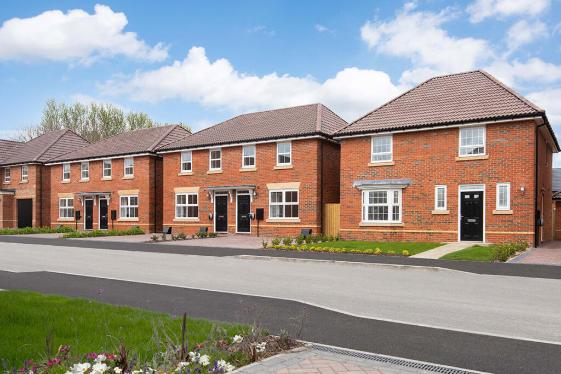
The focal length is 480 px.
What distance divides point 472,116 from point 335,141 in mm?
8194

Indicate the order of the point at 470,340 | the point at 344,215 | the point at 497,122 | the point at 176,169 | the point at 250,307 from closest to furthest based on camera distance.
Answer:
1. the point at 470,340
2. the point at 250,307
3. the point at 497,122
4. the point at 344,215
5. the point at 176,169

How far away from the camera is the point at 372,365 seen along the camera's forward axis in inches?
185

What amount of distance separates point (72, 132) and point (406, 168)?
33993mm

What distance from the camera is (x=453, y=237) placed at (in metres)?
20.7

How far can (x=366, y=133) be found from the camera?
22.8 meters

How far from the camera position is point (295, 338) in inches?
220

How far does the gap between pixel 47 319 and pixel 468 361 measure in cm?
535

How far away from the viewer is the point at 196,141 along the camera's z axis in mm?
30422

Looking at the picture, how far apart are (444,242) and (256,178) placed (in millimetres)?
11189

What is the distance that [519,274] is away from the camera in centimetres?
1173

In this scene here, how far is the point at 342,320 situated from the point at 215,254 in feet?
34.8

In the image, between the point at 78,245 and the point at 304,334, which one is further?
the point at 78,245

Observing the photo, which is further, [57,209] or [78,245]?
[57,209]

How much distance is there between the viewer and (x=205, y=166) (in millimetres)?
29625

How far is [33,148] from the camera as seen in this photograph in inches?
1687

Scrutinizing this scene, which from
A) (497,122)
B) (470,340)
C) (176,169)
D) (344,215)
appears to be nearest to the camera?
(470,340)

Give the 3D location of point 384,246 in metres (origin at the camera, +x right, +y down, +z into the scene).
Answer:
(4.13, 2.36, 18.92)

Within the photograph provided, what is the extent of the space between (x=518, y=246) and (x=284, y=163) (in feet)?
42.2

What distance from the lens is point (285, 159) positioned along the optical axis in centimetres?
2645

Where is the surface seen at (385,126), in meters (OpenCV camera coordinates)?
(4.98, -2.87, 22.58)

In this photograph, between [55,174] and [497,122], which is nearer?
[497,122]

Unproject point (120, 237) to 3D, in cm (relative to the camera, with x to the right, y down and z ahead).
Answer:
(-929, 292, 2770)
